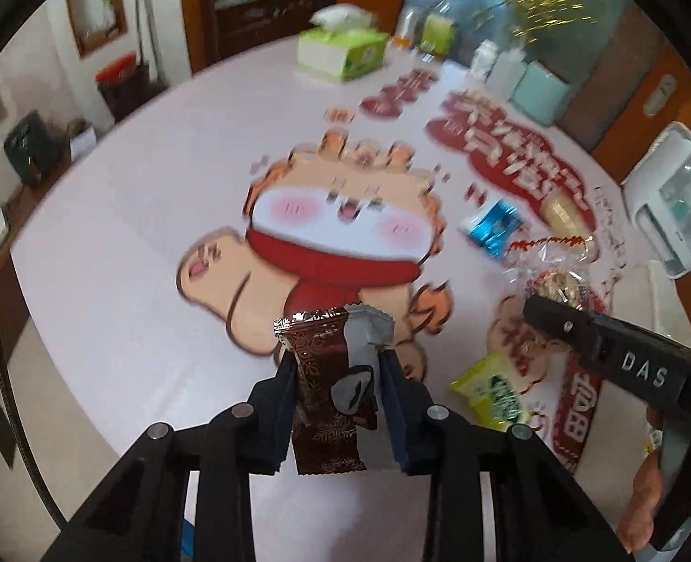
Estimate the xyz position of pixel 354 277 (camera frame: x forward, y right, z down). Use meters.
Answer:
(0.219, 0.007, -0.003)

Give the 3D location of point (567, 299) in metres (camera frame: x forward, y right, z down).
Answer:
(0.132, 0.132, 0.010)

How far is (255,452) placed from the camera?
0.216 feet

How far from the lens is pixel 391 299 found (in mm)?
216

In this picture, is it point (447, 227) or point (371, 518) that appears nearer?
point (371, 518)

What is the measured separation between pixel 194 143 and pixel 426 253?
272 millimetres

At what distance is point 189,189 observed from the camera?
0.765 ft

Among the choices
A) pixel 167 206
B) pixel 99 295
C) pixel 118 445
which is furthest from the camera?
pixel 167 206

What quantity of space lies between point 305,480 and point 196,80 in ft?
1.74

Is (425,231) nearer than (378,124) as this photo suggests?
Yes

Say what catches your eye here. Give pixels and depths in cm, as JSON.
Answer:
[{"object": "table", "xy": [105, 296], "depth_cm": 17.8}, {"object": "brown chocolate wrapper", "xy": [331, 389], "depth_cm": 10.6}]

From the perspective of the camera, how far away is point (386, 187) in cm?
26.5

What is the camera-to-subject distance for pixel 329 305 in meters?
0.21

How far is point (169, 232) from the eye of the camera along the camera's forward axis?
21.1cm

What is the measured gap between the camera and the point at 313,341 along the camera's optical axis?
0.11 metres

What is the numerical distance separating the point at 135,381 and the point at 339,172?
25.6cm

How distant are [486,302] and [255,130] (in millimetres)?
298

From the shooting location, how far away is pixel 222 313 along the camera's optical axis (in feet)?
0.63
